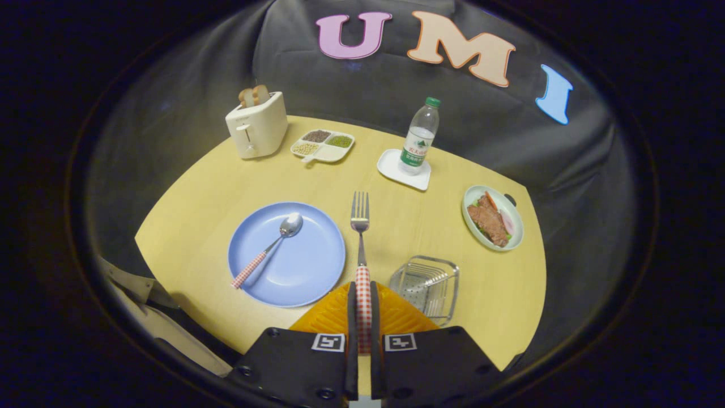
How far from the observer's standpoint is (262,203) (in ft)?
1.174

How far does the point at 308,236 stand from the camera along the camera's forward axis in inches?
12.44

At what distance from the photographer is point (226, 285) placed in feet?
0.787

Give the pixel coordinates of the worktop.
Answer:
(193, 198)

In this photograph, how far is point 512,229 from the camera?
378 mm

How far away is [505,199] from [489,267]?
0.247 meters

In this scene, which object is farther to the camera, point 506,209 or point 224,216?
point 506,209

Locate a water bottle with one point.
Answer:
[419, 137]

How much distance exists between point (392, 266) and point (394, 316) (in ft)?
0.737

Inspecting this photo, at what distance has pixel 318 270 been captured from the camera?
28.1cm

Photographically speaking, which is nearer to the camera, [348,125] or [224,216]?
[224,216]

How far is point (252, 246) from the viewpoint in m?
0.286

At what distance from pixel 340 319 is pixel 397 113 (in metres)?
0.694

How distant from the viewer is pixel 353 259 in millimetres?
308

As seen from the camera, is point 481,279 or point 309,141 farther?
point 309,141

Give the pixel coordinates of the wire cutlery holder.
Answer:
[425,287]

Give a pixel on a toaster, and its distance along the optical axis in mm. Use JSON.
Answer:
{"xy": [257, 125], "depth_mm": 350}

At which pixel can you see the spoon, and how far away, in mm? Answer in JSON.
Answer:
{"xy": [272, 246], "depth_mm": 285}

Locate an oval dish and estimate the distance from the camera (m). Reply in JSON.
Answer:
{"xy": [493, 218], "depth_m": 0.358}

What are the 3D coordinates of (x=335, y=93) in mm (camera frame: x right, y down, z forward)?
(-117, -517, 569)

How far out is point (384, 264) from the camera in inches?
12.18

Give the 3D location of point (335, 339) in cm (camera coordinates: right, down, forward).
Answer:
(-1.4, 6.5, 6.3)

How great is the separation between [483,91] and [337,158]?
0.536 metres
